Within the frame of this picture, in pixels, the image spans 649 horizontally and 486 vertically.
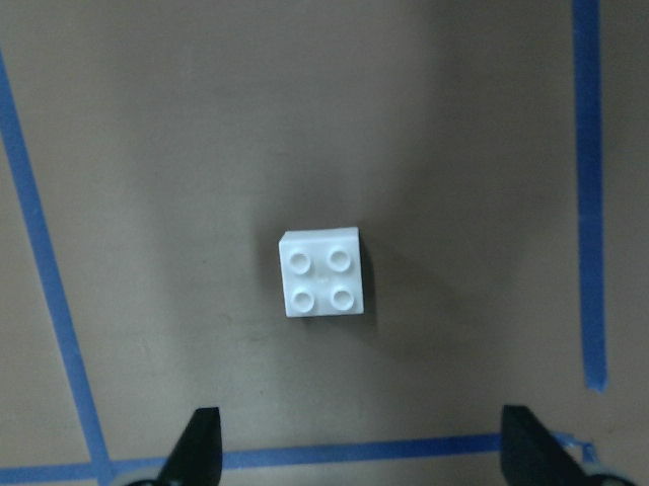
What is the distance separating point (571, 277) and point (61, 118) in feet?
0.766

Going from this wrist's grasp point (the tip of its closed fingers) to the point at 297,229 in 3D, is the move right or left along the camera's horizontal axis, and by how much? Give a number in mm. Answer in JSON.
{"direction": "left", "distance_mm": 26}

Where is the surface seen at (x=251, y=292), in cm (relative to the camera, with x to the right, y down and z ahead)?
(-3.5, 2.2, 21.9)

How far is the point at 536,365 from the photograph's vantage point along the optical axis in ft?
0.709

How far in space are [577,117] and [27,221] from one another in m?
0.244

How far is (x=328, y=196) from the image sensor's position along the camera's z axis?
206 mm

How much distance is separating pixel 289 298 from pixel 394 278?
0.049 metres

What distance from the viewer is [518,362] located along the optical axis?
217 mm

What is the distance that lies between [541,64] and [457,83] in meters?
0.033

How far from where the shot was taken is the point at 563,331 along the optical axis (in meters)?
0.212

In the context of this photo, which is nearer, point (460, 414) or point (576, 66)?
point (576, 66)

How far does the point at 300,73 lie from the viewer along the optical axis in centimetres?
19.4

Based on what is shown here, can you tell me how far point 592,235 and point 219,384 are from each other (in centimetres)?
18.4

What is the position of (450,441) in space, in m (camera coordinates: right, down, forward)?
(0.060, 0.096, 0.228)

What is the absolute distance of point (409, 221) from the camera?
0.674 feet

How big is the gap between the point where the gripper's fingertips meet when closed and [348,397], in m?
0.069

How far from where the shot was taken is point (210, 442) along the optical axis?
132 millimetres

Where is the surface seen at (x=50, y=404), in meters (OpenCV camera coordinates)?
(-0.141, 0.082, 0.239)

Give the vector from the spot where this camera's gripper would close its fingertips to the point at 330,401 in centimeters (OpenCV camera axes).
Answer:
(-1.1, 1.9, 6.8)

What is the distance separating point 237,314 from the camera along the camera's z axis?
222mm

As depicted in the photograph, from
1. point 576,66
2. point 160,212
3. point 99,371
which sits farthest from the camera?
point 99,371

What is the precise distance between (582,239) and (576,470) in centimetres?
11.7

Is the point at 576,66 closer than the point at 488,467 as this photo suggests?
Yes

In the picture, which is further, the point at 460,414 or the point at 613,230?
the point at 460,414

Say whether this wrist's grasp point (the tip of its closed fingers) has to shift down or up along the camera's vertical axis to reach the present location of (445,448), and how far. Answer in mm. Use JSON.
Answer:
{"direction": "down", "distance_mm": 42}

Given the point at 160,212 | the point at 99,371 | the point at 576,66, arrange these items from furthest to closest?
1. the point at 99,371
2. the point at 160,212
3. the point at 576,66

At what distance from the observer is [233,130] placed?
0.201m
